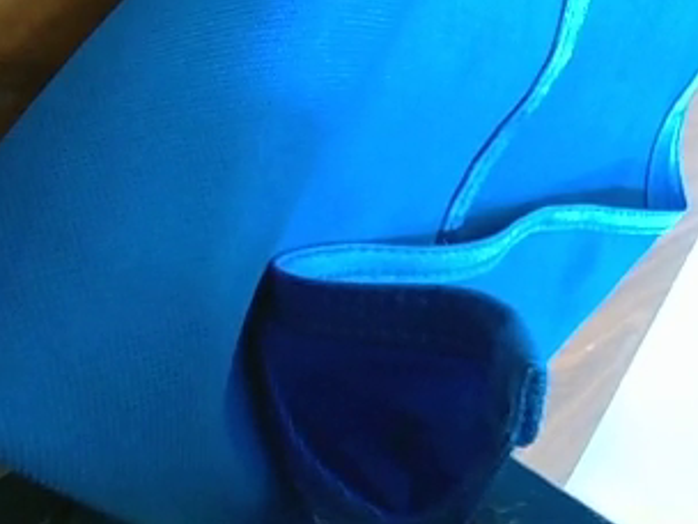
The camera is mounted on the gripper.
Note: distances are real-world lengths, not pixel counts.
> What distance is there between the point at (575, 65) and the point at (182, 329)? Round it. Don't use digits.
Fourteen centimetres.
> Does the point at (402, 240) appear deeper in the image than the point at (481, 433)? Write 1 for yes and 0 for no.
1
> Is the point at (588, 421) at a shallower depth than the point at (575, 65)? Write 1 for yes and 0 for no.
0
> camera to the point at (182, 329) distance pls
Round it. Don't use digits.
Ten centimetres.
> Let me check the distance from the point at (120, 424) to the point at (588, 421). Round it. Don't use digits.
Forty-nine centimetres.
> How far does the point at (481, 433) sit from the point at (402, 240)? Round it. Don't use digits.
Ten centimetres.
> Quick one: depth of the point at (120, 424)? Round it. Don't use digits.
Ten centimetres.
